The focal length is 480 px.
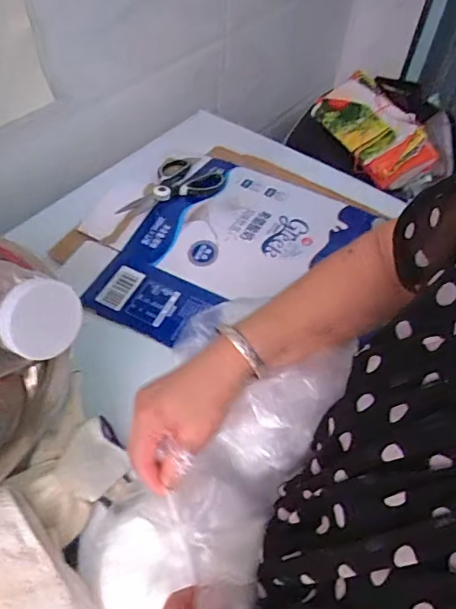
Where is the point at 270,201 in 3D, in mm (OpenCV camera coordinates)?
(66, -161, 750)

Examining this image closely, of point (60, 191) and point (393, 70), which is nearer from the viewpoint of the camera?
point (60, 191)

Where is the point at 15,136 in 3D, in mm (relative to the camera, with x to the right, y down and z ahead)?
(-300, -236, 679)

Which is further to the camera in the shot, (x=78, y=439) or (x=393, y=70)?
(x=393, y=70)

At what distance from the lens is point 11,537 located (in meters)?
0.398

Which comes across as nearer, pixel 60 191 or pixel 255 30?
pixel 60 191

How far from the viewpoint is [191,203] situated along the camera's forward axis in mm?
711

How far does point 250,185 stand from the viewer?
2.543 ft

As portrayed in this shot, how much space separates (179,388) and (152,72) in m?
0.683

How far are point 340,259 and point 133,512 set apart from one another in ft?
0.938

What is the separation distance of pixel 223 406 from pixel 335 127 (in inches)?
35.17

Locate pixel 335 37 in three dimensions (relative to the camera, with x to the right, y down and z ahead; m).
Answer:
(0.300, -0.744, 1.339)

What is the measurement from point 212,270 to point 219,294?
40 millimetres

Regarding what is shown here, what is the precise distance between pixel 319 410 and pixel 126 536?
0.623ft

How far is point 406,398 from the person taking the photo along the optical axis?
251mm

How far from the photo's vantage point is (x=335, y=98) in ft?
3.716

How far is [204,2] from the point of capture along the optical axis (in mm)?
883

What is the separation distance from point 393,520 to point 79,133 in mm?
733

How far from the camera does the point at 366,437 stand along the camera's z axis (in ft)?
0.861

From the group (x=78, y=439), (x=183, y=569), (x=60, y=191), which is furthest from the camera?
(x=60, y=191)

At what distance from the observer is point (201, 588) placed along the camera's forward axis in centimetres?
34.6

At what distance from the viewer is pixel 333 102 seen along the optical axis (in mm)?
1129

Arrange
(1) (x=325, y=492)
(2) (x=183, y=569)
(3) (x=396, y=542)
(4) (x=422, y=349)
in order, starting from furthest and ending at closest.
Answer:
(2) (x=183, y=569) > (1) (x=325, y=492) > (4) (x=422, y=349) > (3) (x=396, y=542)
